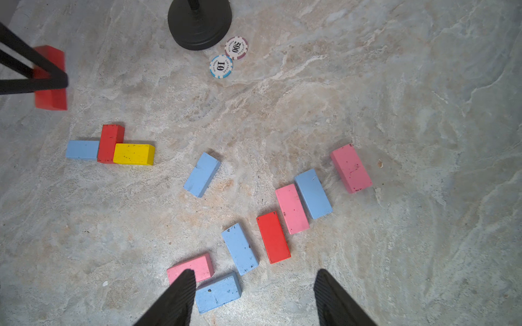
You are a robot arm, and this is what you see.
the red block located at (108, 142) separation from fingertips - 33.2cm.
the light blue block located at (82, 149) axial distance ahead of gripper - 22.7cm.
fingertips to the yellow block located at (134, 154) along approach axis - 21.1cm.
fingertip-to-light blue block located at (82, 149) lateral offset - Left 29.1cm.
the yellow block located at (134, 154) L/R of the jaws - Left.
